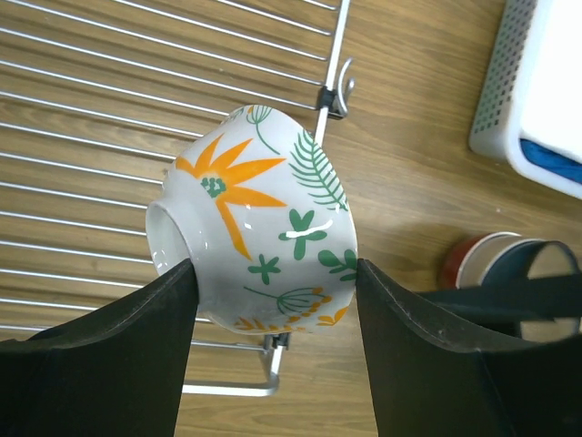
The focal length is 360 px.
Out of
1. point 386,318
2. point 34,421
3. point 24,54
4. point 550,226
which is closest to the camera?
point 34,421

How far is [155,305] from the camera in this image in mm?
99

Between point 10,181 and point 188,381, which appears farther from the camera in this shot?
point 10,181

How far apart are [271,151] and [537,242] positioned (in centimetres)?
31.9

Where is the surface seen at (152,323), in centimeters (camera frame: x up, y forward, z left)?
(-2.7, 9.7, 3.8)

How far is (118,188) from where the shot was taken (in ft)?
1.130

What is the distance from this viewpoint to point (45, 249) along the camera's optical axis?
334 millimetres

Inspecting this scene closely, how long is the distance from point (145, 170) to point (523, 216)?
0.463m

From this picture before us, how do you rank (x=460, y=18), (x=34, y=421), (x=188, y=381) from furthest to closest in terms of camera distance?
(x=460, y=18) → (x=188, y=381) → (x=34, y=421)

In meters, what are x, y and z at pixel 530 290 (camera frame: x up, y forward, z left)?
(-0.036, 0.185, -0.124)

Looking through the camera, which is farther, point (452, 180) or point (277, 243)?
point (452, 180)

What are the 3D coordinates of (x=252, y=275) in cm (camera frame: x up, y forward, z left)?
(-1.9, 12.7, 1.5)

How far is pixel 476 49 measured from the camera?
422 millimetres

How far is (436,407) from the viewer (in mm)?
66

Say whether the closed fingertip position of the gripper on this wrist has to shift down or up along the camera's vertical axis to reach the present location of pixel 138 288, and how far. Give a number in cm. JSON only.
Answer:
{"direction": "down", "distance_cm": 4.7}

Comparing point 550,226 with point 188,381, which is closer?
point 188,381

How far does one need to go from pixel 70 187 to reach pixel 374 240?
0.320 meters

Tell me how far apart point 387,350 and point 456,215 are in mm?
386

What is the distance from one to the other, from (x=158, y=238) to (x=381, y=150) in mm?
314

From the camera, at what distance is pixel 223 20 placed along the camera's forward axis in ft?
1.154

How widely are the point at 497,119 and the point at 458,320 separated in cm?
35.1

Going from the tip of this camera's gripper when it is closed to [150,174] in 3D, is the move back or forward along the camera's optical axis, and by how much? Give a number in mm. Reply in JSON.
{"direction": "forward", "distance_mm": 201}

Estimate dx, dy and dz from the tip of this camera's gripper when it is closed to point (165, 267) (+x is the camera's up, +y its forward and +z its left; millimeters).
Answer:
(0, 0, 48)

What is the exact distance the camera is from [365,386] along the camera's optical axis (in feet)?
1.414

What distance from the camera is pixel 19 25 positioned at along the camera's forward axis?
0.313 m

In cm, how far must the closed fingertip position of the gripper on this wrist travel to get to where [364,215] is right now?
27.4

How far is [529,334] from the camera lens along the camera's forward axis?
19.4cm
